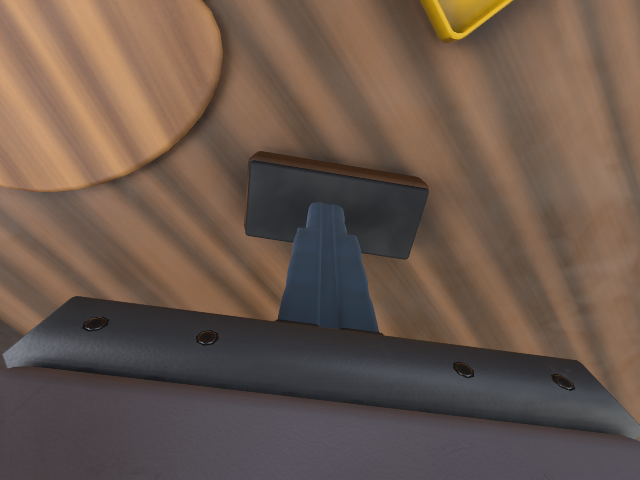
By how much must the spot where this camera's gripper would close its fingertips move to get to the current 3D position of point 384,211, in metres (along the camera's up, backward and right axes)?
(0.007, -0.015, 0.043)

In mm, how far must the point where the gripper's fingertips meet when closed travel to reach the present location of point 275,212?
39

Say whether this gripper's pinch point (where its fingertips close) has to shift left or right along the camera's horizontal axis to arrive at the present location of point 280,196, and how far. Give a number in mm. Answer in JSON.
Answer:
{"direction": "left", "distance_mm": 30}

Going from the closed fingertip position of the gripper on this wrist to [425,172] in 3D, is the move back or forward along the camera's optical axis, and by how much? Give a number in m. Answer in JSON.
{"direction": "forward", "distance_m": 0.037}

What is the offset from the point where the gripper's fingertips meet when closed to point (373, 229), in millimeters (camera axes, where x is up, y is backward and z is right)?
(-5, -21, 36)

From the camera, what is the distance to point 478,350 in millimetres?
80

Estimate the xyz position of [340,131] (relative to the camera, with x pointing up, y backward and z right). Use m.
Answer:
(0.080, -0.234, 0.015)

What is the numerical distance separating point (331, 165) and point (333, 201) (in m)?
0.028

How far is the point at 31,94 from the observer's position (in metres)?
0.219

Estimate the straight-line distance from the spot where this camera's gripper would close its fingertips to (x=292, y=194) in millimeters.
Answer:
31

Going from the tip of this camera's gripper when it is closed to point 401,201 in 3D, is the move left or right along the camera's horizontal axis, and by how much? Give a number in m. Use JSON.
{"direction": "right", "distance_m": 0.054}

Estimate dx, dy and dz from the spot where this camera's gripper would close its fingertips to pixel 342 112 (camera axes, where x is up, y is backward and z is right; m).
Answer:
(0.079, -0.020, 0.013)

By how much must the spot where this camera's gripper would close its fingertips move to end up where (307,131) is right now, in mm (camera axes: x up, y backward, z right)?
(67, -26, -12)

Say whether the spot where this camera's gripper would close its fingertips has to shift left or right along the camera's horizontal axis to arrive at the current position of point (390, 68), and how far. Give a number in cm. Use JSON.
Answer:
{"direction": "right", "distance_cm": 4.5}

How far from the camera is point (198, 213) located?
26.3cm

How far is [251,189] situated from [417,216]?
0.117m

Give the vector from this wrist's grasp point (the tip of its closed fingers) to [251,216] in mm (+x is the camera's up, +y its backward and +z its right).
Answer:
(4, -19, -51)

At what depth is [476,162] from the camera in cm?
24.1

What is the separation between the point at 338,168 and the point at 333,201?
24 mm

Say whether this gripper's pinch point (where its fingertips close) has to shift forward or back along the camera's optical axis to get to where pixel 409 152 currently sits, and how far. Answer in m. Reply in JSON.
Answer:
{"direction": "forward", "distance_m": 0.031}
